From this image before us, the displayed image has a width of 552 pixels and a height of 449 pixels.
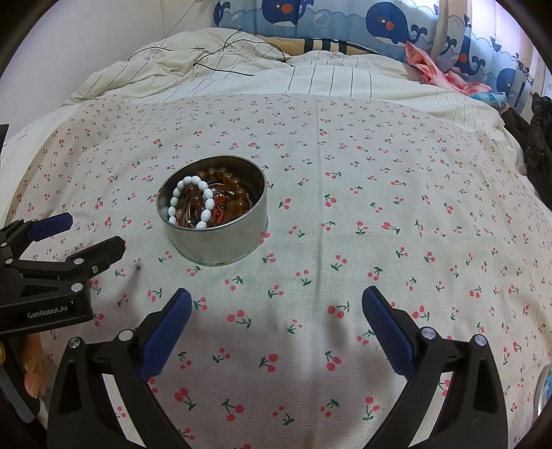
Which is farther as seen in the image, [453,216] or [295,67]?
[295,67]

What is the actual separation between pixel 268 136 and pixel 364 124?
175 mm

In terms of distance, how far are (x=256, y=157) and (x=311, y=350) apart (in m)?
0.230

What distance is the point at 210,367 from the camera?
12.3 centimetres

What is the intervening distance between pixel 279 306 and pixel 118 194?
0.250m

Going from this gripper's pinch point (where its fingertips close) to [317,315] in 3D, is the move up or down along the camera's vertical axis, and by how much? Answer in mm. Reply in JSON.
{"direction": "down", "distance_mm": 25}

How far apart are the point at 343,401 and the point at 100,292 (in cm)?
22.8

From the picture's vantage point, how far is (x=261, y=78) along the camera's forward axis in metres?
0.465

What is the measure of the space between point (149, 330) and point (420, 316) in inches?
7.34

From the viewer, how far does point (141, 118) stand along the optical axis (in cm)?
37.9

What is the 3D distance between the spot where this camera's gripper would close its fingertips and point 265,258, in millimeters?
49

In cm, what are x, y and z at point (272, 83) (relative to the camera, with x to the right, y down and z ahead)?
(-1.3, -38.9, 45.9)

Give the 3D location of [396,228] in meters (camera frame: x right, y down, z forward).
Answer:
(0.114, -0.004, 0.180)

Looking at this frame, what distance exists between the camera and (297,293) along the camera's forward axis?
6.13 inches

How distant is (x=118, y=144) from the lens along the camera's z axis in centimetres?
28.8

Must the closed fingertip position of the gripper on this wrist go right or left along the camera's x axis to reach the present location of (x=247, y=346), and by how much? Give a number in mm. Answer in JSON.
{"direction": "left", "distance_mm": 22}

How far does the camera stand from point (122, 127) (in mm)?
378

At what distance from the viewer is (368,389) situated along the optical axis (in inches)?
4.05

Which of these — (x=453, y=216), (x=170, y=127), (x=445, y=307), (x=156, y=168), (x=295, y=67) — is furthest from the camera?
(x=295, y=67)

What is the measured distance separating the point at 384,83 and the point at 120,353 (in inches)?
27.62

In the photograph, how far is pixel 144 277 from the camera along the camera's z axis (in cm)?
16.3

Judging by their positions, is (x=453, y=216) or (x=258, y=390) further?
(x=453, y=216)

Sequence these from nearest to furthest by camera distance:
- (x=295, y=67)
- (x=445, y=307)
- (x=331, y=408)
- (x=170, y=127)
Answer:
1. (x=331, y=408)
2. (x=445, y=307)
3. (x=170, y=127)
4. (x=295, y=67)

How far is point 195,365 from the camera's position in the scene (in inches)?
4.86

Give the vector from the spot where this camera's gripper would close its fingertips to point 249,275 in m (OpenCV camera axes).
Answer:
(-0.023, -0.002, 0.037)

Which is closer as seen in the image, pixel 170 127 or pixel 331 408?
pixel 331 408

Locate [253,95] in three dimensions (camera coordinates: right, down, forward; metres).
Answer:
(-0.055, -0.315, 0.416)
